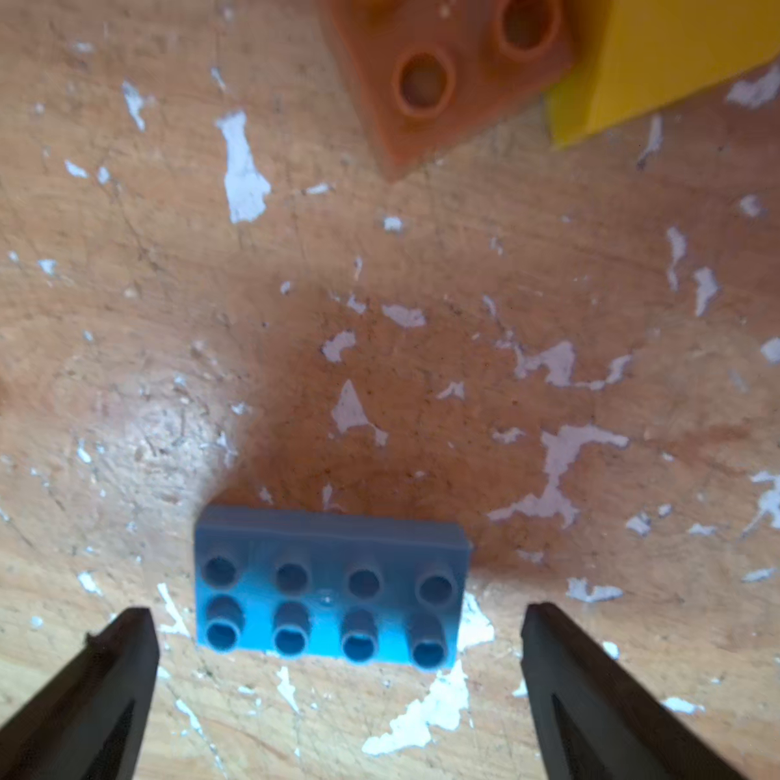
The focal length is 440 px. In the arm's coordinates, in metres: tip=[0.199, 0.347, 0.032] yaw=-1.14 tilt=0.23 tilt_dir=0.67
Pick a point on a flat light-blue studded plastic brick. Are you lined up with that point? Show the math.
Flat light-blue studded plastic brick: at (325, 587)
Where the gripper would land: (342, 620)
Offset right in the image: about -0.003 m
Offset up in the image: about 0.007 m
Image right, in the arm's axes = (cos(yaw), sin(yaw)) = (cos(-1.14), sin(-1.14)) = (0.418, -0.909)
Image up, in the arm's axes = (-sin(yaw), cos(yaw)) = (0.909, 0.418)
Move = offset right * image right + offset up * image up = -0.003 * (0.418, -0.909) + 0.007 * (0.909, 0.418) = (0.005, 0.006) m
Target = tip + move = (0.199, 0.347) + (0.005, 0.006) = (0.204, 0.353) m
Distance to move = sqrt(0.005^2 + 0.006^2) = 0.008 m
Lined up (within 0.02 m)? 0.008 < 0.02, so yes
